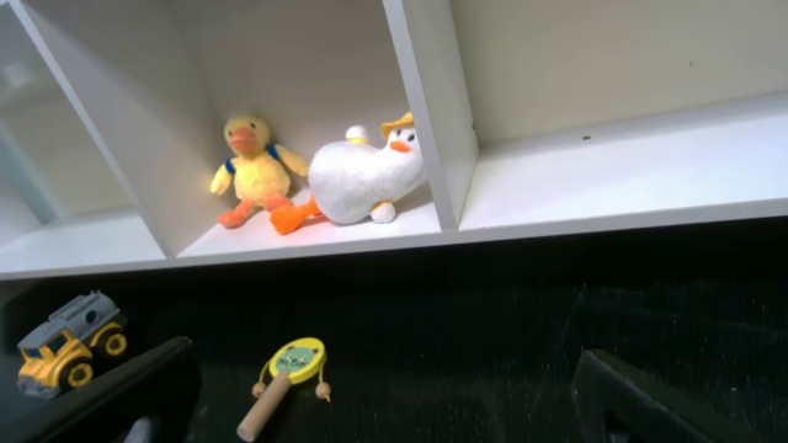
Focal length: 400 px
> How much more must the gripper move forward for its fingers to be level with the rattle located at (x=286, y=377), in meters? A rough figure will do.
approx. 0.16 meters
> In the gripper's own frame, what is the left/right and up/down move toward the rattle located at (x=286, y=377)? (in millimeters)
left by 90 millimeters / down by 192 millimeters
